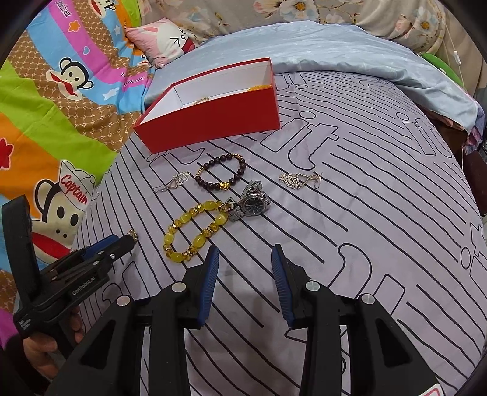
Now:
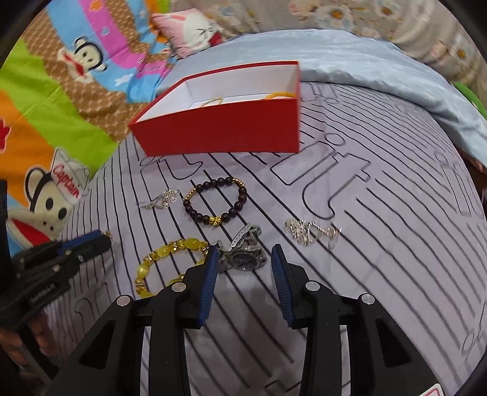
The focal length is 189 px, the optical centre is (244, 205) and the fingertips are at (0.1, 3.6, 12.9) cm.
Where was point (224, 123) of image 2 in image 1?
[217, 114]
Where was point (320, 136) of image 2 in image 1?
[295, 114]
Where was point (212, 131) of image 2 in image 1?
[209, 121]
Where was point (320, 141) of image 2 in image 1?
[296, 118]
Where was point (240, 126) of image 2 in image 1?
[231, 114]
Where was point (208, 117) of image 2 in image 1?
[204, 111]
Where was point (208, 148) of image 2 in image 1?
[206, 137]
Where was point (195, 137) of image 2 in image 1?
[195, 129]
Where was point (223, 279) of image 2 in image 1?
[239, 225]
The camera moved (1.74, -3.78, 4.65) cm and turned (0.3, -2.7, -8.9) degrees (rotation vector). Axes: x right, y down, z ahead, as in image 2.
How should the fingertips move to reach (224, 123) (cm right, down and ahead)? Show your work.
Same point in image 1: (217, 114)
Lens distortion: too large to triangulate
Depth ≈ 18.5 cm
Right of the camera ≈ -2.1 cm
Down from the camera ≈ -8.6 cm
From the fingertips = (right, down, depth) - fingertips = (-2.1, -8.6, 18.5) - (0.1, 3.6, 12.9) = (-2.2, -12.2, 5.6) cm
Is that point where the fingertips would close? no
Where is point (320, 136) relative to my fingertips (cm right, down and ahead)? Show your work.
Same point in image 1: (295, 114)
Lens distortion: too large to triangulate
Depth ≈ 20.7 cm
Right of the camera ≈ 9.2 cm
Down from the camera ≈ -8.4 cm
From the fingertips = (right, down, depth) - fingertips = (9.2, -8.4, 20.7) - (0.1, 3.6, 12.9) = (9.1, -12.0, 7.8) cm
Is that point where the fingertips would close? no
